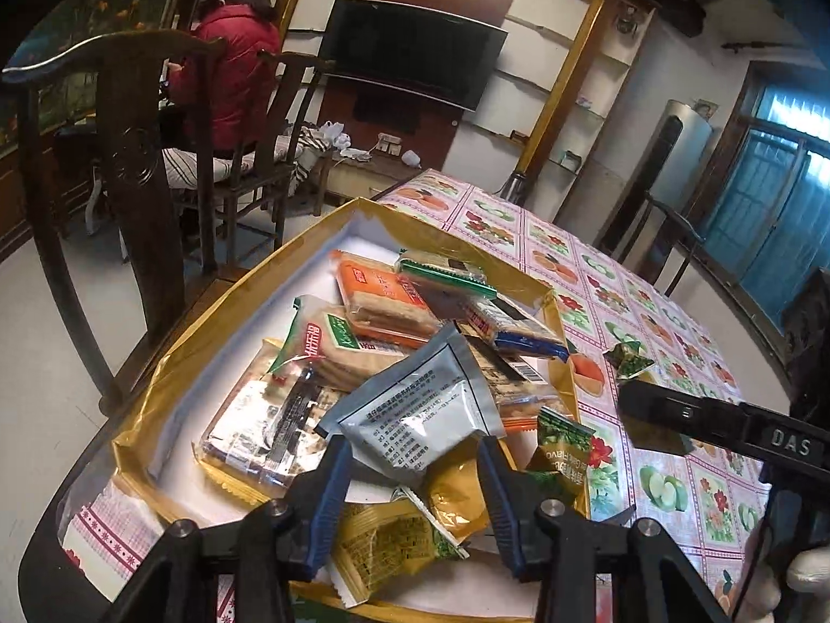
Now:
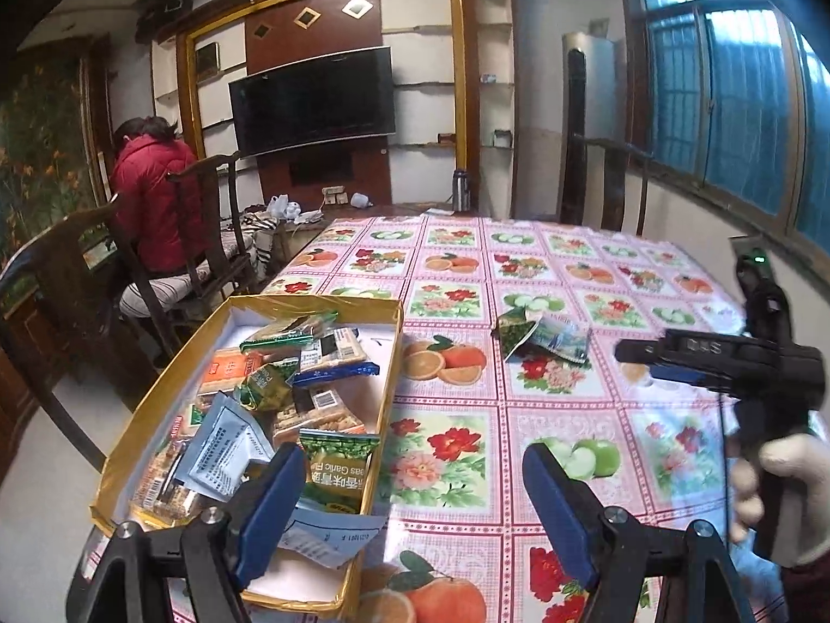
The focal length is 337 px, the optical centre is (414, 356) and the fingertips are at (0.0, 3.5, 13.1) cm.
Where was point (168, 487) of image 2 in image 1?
[287, 436]
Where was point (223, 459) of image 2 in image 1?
[410, 414]
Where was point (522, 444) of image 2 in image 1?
[638, 466]
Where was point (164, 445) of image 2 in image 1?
[274, 362]
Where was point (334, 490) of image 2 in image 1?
[568, 485]
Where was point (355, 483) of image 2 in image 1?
[580, 479]
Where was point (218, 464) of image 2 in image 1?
[400, 420]
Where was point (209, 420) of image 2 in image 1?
[420, 355]
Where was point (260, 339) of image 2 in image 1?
[427, 266]
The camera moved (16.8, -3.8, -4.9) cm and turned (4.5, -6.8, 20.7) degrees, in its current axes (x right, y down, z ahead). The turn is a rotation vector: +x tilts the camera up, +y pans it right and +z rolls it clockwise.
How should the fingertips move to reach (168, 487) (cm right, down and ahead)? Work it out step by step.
Same point in image 1: (287, 436)
Lens distortion: too large to triangulate
Estimated depth ≈ 19.7 cm
Right of the camera ≈ -19.3 cm
Down from the camera ≈ 10.3 cm
From the fingertips = (right, down, depth) - fingertips = (-19.3, 10.3, 19.7) - (0.0, 3.5, 13.1) = (-19.3, 6.8, 6.6) cm
Would the fingertips close on that exact spot? no
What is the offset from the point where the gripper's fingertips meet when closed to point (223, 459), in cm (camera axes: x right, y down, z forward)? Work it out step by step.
Same point in image 1: (410, 414)
Lens distortion: too large to triangulate
Estimated depth ≈ 21.0 cm
Right of the camera ≈ -14.0 cm
Down from the camera ≈ 7.5 cm
From the fingertips = (right, down, depth) - fingertips = (-14.0, 7.5, 21.0) - (0.0, 3.5, 13.1) = (-14.0, 4.0, 7.9) cm
Would the fingertips close on that exact spot? no
